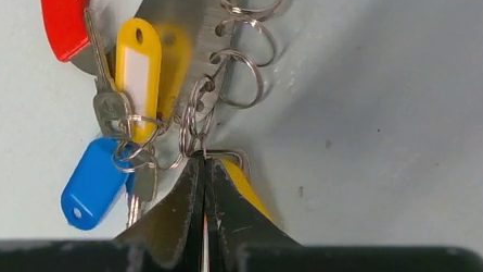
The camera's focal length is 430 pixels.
> Suppose a straight sweep across the picture passes the yellow tag at (176, 42) and then the blue tag at (91, 192). Does it end on the right or left side?
A) right B) left
B) left
> In a coordinate system for this image where y increases upward, would the blue tag at (91, 192) get a higher y value than the yellow tag at (176, 42)?
A) no B) yes
A) no
> If a divider were set up midway between the blue tag at (91, 192) and the yellow tag at (176, 42), which compartment would the yellow tag at (176, 42) end up in, from the camera's view: right or left?
A) right B) left
A) right
> Once the picture is rotated 180 degrees, which would have the smaller top-origin y pixel value, the yellow-tagged key at (140, 50) or the blue tag at (91, 192)?
A) the blue tag B) the yellow-tagged key
A) the blue tag
